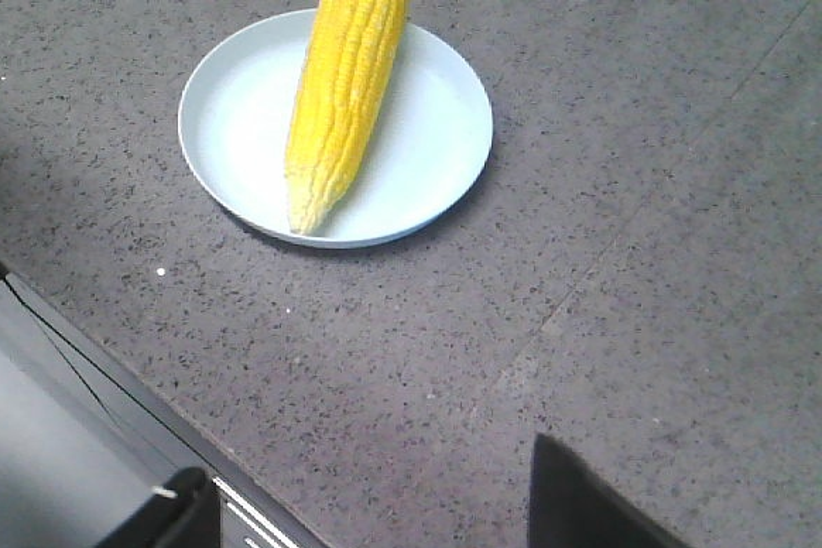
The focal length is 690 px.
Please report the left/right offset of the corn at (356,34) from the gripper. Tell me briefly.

1.0 centimetres left, roughly.

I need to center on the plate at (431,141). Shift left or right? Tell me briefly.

Right, as far as I can tell.

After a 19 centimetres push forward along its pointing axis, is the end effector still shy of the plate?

Yes

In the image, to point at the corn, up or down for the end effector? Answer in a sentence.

Camera frame says up.

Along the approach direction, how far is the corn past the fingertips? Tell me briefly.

The corn: 32.4 centimetres.

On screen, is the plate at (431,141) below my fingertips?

No.

